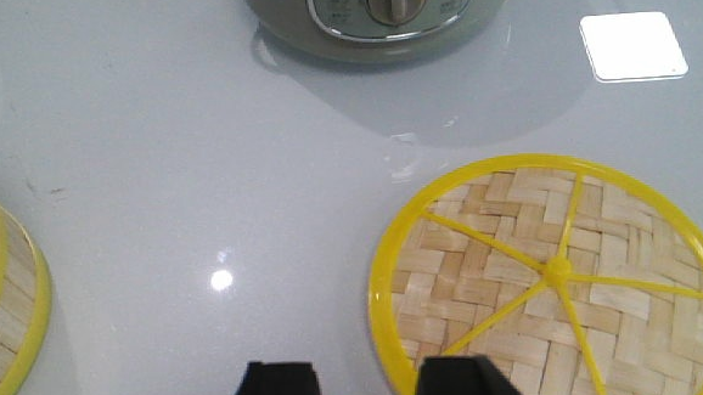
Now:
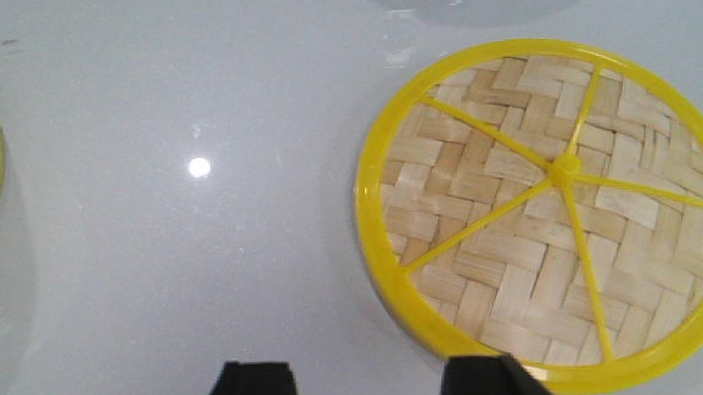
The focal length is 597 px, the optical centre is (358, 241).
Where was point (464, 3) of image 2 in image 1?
[454, 126]
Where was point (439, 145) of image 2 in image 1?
[441, 254]
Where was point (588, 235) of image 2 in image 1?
[586, 329]
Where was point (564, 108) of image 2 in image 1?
[552, 214]
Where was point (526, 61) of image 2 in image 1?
[513, 174]
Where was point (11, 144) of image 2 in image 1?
[58, 281]
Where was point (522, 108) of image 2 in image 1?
[513, 217]
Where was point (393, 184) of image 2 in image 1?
[402, 292]
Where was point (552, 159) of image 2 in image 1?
[545, 261]
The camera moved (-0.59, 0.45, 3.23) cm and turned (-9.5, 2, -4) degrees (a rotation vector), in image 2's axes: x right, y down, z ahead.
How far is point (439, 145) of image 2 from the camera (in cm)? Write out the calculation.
In image 1: (441, 254)
Lens distortion: small
Corrected for the turn = (441, 254) rotated by (9.5, -2, 4) degrees = (423, 160)
Shift in x = 423 - 439 = -16 px
Pixels from centre = 423 - 358 = 65 px
Depth = (focal length * move right - pixels from centre * move ahead) / shift = (597 * (-0.59) - 65 * 3.23) / (-16) = (-352.23 - 209.95) / (-16) = -562.18 / (-16) = 35.1 cm
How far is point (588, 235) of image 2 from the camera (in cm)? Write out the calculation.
In image 1: (586, 329)
Lens distortion: small
Corrected for the turn = (586, 329) rotated by (9.5, -2, 4) degrees = (557, 244)
Shift in x = 557 - 588 = -31 px
Pixels from centre = 557 - 358 = 199 px
Depth = (focal length * move right - pixels from centre * move ahead) / shift = (597 * (-0.59) - 199 * 3.23) / (-31) = (-352.23 - 642.77) / (-31) = -995 / (-31) = 32.1 cm
